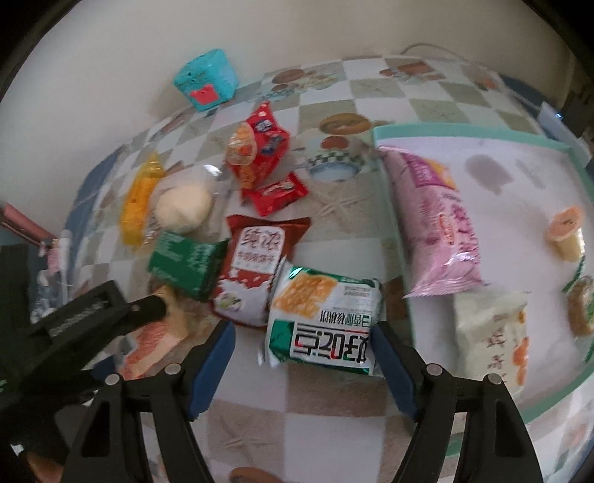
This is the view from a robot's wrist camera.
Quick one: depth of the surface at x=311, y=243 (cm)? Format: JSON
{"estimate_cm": 16.8}

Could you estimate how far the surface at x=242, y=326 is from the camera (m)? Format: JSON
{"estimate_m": 0.145}

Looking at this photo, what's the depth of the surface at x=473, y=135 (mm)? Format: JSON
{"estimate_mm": 140}

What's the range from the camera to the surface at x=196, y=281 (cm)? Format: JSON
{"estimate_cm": 15.6}

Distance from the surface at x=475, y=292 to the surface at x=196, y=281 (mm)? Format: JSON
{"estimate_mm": 192}

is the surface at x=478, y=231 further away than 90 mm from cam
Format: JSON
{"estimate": true}

